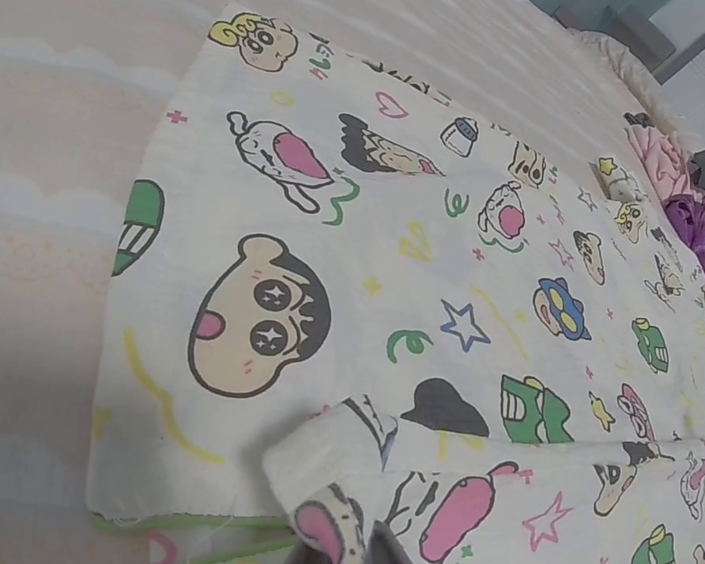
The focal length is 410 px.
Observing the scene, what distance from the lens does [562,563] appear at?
117 millimetres

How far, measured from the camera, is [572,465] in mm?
130

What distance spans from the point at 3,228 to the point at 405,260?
14.3cm

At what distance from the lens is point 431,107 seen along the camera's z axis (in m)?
0.25

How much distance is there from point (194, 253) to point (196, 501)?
71 mm

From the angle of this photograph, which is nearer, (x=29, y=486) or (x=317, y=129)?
(x=29, y=486)

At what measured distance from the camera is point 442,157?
0.767 ft

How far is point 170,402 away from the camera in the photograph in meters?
0.10

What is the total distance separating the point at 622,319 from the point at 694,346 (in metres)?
0.13

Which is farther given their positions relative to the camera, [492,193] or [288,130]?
[492,193]

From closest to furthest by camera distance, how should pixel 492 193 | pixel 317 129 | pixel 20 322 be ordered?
1. pixel 20 322
2. pixel 317 129
3. pixel 492 193

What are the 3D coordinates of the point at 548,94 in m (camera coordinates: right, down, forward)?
(0.247, -0.240, 0.470)

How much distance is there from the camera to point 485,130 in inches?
10.51

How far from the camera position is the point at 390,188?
0.604ft

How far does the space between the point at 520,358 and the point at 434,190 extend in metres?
0.09

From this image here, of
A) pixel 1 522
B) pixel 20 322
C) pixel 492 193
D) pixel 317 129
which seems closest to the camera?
pixel 1 522

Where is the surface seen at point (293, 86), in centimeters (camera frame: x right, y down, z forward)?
(-2.9, -9.8, 19.4)

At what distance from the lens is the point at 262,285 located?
0.12 metres

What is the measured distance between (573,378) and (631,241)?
0.23 metres

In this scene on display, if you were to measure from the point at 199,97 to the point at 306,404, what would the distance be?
0.433 ft

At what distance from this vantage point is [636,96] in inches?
40.92

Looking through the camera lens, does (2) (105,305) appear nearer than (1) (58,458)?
No

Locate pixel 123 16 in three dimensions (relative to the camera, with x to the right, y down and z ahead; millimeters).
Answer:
(-111, -133, 167)
